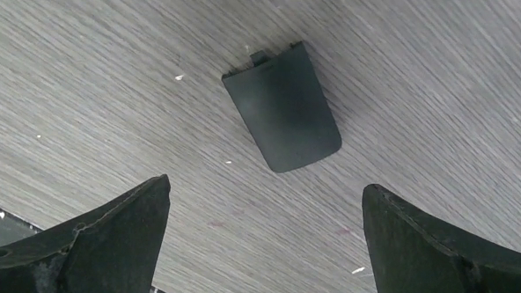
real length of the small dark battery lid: 0.06 meters.
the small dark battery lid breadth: 0.04 meters.
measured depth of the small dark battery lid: 0.17 meters.
